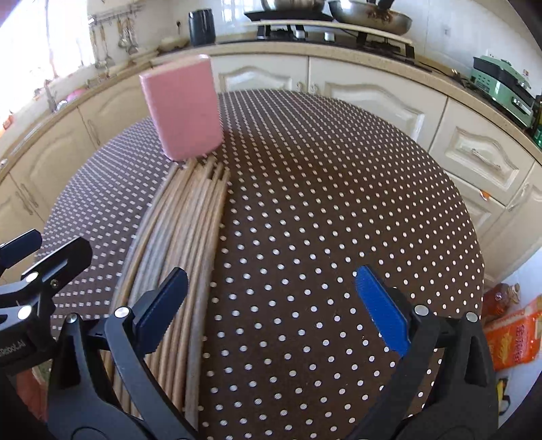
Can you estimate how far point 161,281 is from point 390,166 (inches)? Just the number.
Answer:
10.0
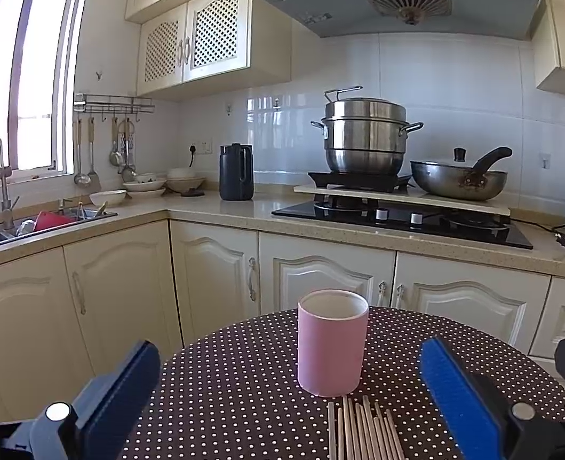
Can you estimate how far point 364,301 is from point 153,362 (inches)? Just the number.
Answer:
12.2
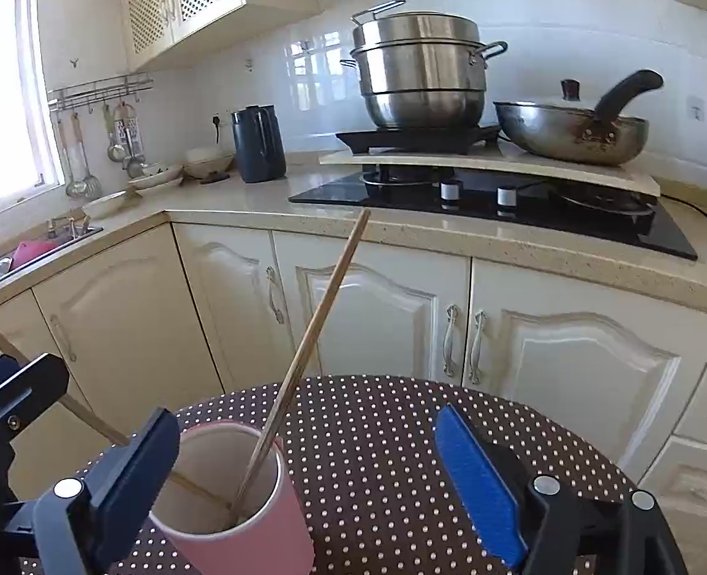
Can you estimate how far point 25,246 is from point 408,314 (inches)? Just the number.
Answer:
42.4
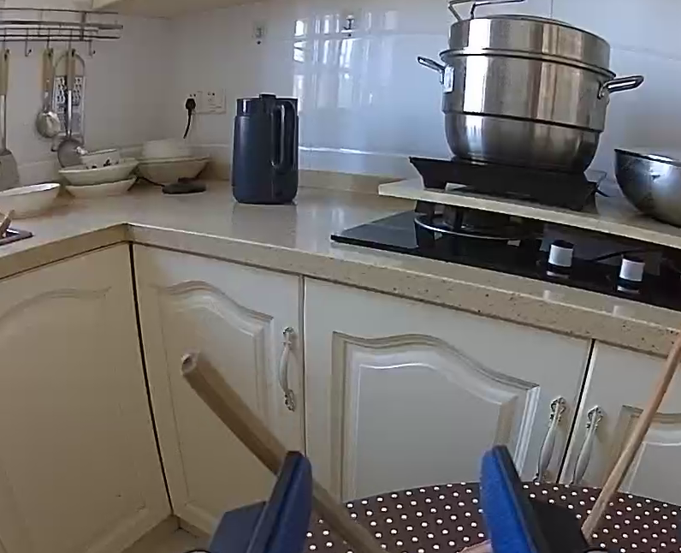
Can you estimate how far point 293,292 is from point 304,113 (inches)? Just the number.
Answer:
30.4
